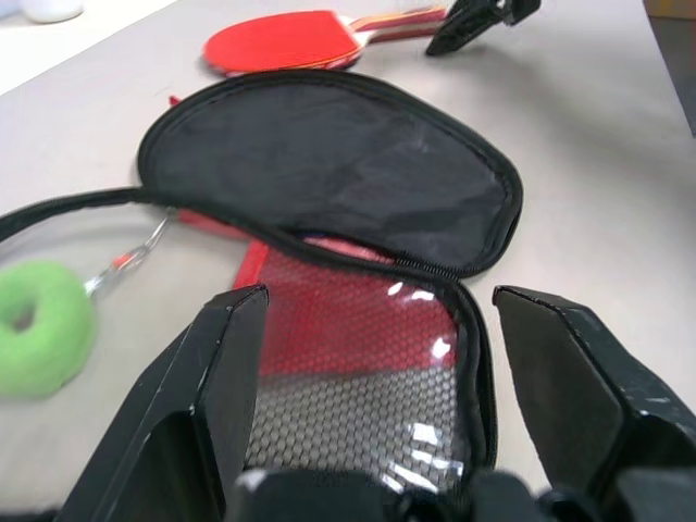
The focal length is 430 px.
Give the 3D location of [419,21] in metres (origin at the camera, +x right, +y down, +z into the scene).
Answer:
(0.075, -0.253, 0.443)

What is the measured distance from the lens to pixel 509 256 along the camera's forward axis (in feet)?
0.78

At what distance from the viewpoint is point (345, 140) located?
0.987ft

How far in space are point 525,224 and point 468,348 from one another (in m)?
0.11

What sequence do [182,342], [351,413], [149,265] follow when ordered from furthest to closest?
[149,265] → [351,413] → [182,342]

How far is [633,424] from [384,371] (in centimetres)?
12.1

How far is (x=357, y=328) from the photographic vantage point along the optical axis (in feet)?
0.62

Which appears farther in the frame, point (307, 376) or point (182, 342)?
point (307, 376)

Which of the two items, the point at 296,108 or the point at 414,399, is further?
the point at 296,108

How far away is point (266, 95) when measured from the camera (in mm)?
352

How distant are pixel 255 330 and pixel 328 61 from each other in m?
0.37

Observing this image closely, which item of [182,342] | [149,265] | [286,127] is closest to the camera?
[182,342]

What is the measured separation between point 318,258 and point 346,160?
9.8 centimetres

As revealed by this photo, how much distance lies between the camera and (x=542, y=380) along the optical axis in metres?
0.08

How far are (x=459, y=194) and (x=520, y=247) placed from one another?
47mm

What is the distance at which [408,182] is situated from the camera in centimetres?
26.6

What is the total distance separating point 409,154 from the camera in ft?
0.94

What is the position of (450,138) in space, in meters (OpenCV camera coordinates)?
(0.072, -0.086, 0.297)

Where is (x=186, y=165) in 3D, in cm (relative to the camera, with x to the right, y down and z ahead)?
(-10.8, -6.5, 28.7)

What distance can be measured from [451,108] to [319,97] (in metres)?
0.11

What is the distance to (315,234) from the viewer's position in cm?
23.0

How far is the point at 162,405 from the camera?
60 millimetres
